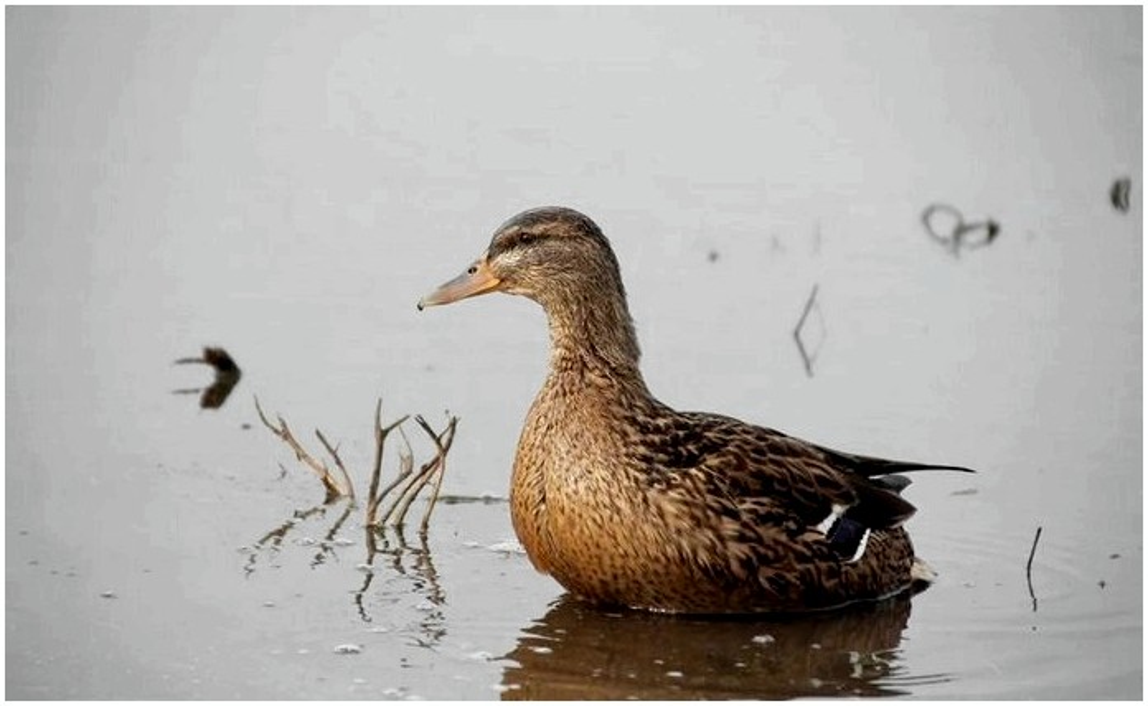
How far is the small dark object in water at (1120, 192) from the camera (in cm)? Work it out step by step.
Opposite edges: (1124, 176), (1120, 212)
True size ≈ 26.7 cm
Apparent size = √((1124 − 1120)² + (212 − 176)²) = 36 px
Focal length ≈ 2170 px
Depth = focal length × true size ÷ apparent size = 2170 × 26.7 ÷ 36 = 1609.4 cm
